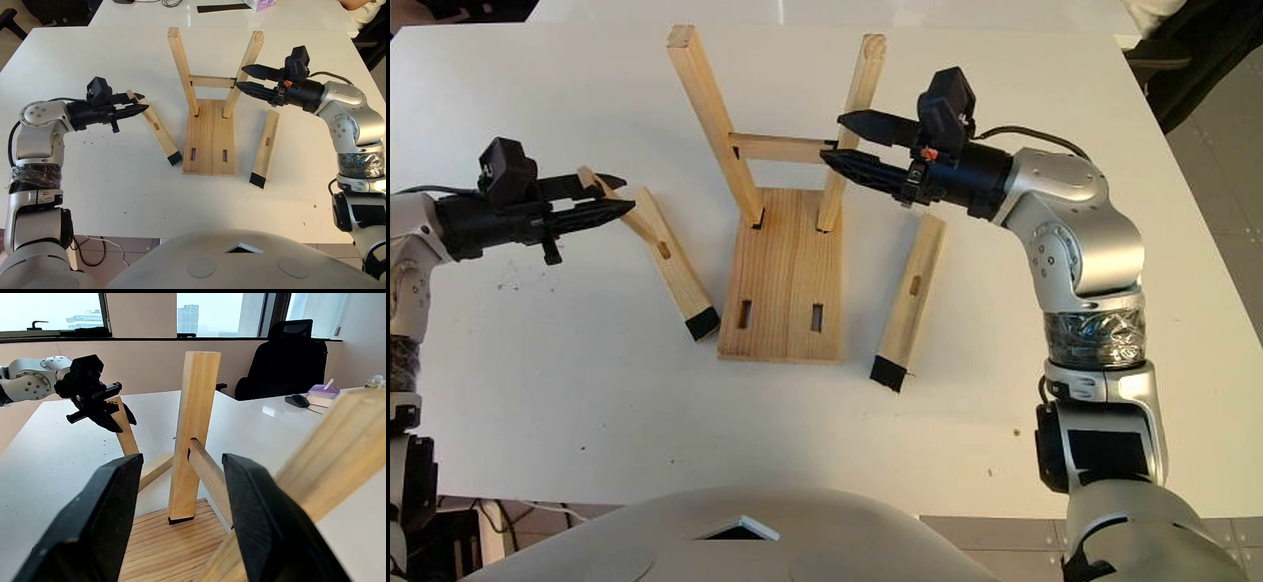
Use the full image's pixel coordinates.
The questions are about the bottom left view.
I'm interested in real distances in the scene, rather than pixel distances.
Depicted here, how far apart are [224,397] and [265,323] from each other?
137.9cm

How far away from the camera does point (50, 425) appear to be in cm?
55.7

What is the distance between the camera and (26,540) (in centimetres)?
24.7

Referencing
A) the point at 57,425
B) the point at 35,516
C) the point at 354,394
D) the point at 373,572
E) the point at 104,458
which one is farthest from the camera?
the point at 57,425

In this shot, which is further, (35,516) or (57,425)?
(57,425)

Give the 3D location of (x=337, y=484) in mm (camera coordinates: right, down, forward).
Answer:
(59, 14, 72)

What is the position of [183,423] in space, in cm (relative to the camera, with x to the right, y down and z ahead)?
(-0.6, -2.8, 21.0)

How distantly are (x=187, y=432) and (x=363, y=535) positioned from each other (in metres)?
0.295

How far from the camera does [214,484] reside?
170 millimetres

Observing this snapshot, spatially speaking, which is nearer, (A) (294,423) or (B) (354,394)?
(B) (354,394)

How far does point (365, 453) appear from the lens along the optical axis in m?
0.063

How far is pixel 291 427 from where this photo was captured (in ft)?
1.871

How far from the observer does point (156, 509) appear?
0.292 m

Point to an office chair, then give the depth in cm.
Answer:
(287, 359), 135.3 cm

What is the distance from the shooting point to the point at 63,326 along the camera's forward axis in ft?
3.961

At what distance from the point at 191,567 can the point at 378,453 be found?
8.08 inches

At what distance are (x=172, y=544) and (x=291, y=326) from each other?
1.660 metres

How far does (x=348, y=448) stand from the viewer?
6.4cm
